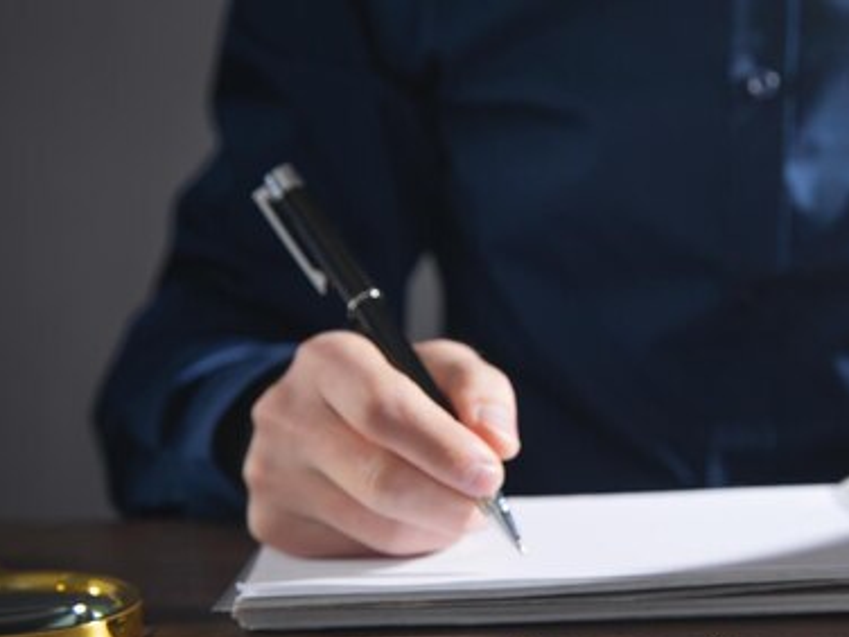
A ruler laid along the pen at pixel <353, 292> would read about 14 centimetres.
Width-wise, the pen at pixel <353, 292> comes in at 1 centimetre.
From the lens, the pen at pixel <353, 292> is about 75 centimetres away.
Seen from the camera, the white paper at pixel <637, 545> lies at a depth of 70 centimetres.
